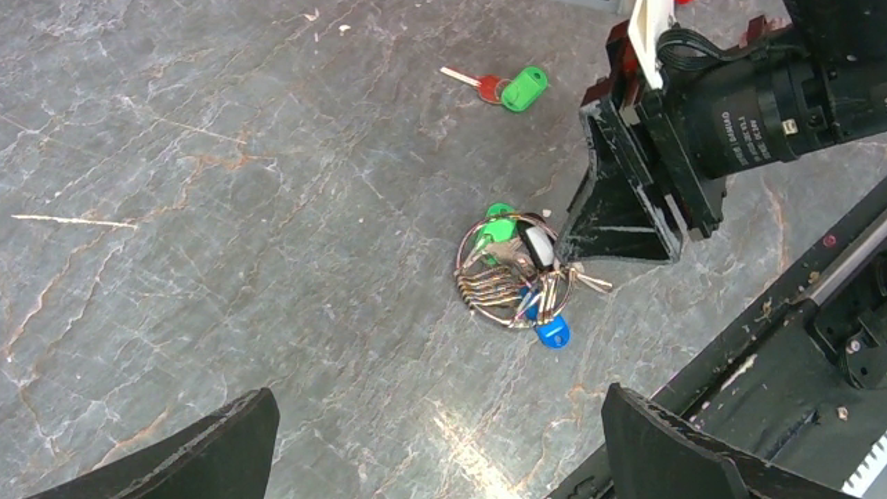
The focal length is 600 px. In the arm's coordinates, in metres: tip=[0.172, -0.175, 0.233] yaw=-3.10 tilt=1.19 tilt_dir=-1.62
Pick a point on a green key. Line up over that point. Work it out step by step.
Green key: at (529, 83)
Where the gripper would land: (360, 466)
Gap right in the picture ≈ 0.119 m
Gap up in the picture ≈ 0.290 m
Picture right, in the arm's axes = (cos(yaw), sin(yaw)) = (cos(-3.10), sin(-3.10)) = (-0.999, -0.042)
Picture up, in the arm's axes = (-sin(yaw), cos(yaw)) = (0.042, -0.999)
Move = gap right × picture right + gap up × picture up = 0.119 × (-0.999, -0.042) + 0.290 × (0.042, -0.999) = (-0.107, -0.295) m
Target = tip + move = (0.172, -0.175) + (-0.107, -0.295) = (0.065, -0.470) m
Length of the move = √((-0.107)² + (-0.295)²) = 0.314 m
Lined up before the move (within 0.02 m)? 0.314 ≥ 0.02, so no
